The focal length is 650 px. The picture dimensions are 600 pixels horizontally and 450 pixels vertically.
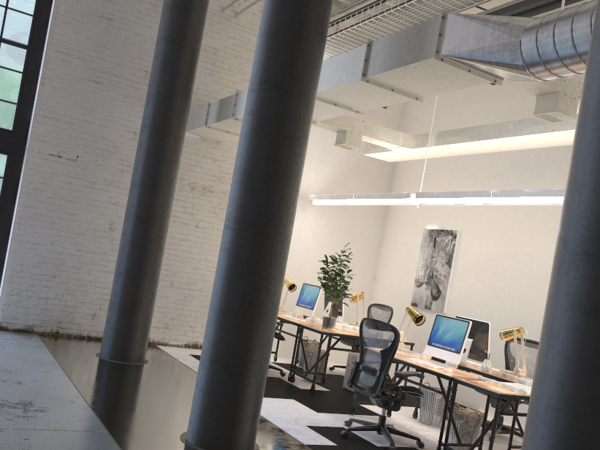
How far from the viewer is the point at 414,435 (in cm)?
626

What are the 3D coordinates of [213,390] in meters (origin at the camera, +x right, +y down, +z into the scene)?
(-0.63, 1.21, 4.67)

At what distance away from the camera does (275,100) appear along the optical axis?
4786 mm

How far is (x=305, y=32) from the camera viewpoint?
4844 mm

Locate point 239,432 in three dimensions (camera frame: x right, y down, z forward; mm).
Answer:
(-443, 1514, 4666)

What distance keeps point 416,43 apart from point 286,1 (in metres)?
1.00

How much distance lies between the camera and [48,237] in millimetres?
8250

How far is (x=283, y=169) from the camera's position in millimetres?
4782

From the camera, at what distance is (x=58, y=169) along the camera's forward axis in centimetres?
829

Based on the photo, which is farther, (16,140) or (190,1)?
(16,140)

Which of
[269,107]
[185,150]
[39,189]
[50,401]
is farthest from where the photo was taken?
[185,150]

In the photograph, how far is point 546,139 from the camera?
6516mm

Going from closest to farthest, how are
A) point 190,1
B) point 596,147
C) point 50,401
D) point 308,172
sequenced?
point 596,147 < point 50,401 < point 190,1 < point 308,172

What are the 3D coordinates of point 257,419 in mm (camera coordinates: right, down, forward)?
(-319, 1467, 4814)

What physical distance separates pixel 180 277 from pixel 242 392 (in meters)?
4.65

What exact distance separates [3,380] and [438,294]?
5910mm

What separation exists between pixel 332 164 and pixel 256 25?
236cm

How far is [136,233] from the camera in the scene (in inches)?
292

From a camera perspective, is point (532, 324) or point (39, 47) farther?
point (39, 47)

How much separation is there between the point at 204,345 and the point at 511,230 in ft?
16.6

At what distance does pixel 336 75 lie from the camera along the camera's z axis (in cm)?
564

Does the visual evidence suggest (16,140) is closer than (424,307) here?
Yes

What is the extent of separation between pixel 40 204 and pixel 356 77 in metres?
4.80
